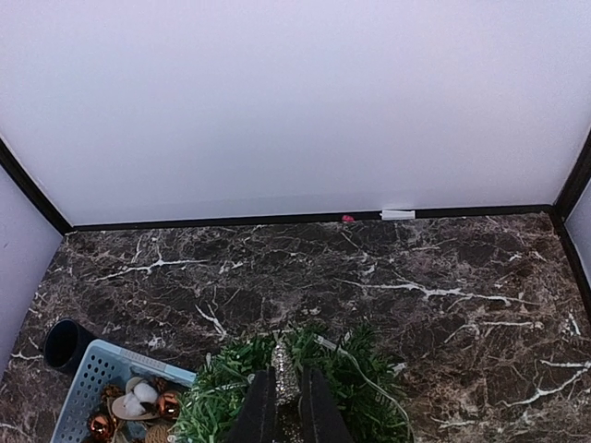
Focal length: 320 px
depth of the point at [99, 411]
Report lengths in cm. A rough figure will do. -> 36 cm
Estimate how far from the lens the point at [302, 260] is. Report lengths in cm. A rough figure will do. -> 51 cm
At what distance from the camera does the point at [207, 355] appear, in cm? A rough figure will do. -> 43 cm
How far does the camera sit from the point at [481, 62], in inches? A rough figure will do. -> 13 in
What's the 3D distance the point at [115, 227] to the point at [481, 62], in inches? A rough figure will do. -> 31 in
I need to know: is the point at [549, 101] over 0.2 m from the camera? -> yes
